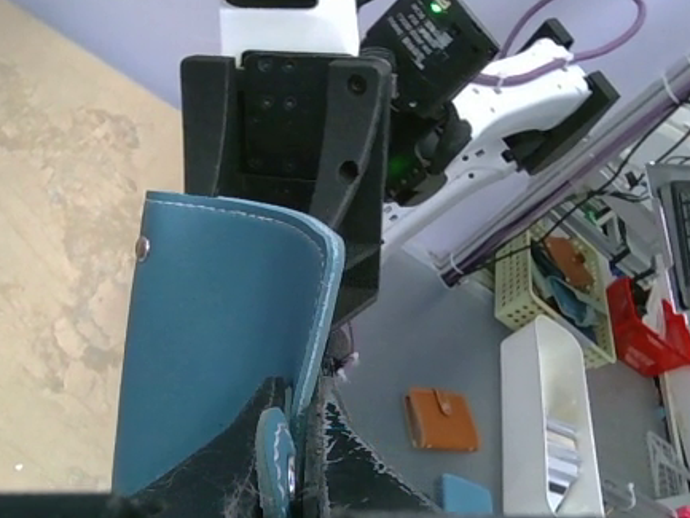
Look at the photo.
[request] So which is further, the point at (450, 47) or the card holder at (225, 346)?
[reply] point at (450, 47)
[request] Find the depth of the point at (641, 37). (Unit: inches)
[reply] 30.0
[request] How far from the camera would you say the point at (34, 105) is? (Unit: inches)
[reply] 28.4
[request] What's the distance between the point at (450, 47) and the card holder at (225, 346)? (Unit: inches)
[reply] 8.7
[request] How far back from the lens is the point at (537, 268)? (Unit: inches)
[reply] 42.6
